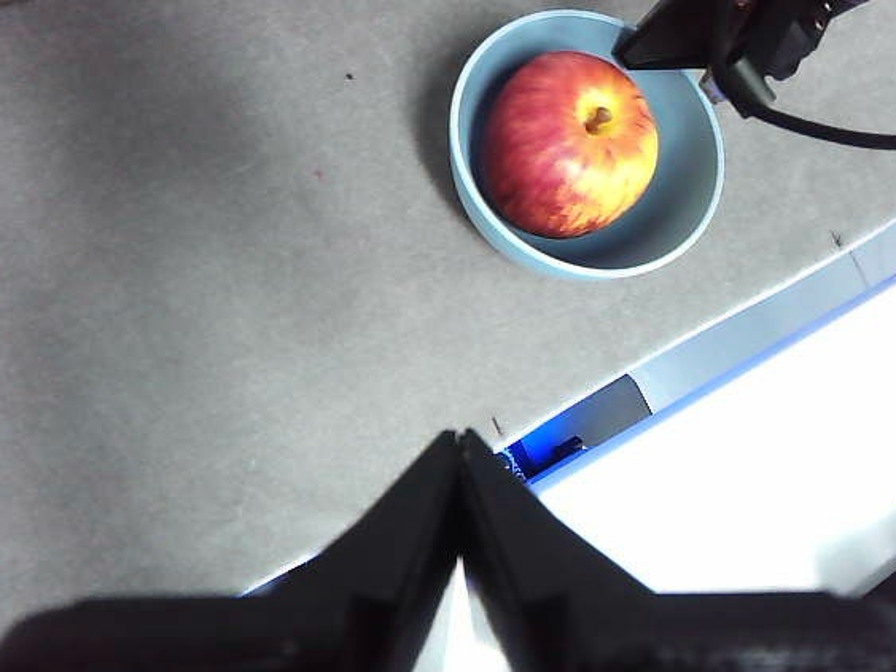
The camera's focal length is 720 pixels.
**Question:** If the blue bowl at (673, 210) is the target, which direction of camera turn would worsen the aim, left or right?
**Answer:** Left

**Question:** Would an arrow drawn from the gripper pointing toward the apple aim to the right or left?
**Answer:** Right

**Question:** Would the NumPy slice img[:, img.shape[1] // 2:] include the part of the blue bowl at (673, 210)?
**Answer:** Yes

